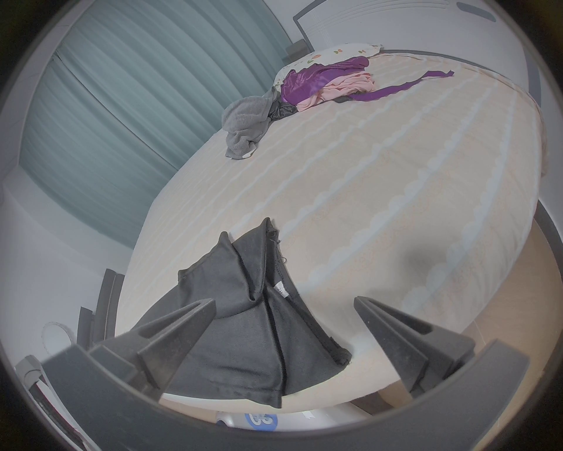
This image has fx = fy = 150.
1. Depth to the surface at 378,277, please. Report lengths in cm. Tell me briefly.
I'd estimate 11.8 centimeters.
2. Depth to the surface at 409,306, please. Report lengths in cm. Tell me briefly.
I'd estimate 9.2 centimeters.
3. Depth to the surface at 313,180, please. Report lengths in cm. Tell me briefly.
I'd estimate 22.1 centimeters.
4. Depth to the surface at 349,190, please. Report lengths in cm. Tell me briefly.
I'd estimate 17.9 centimeters.
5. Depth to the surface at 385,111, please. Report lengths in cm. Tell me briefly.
I'd estimate 21.1 centimeters.
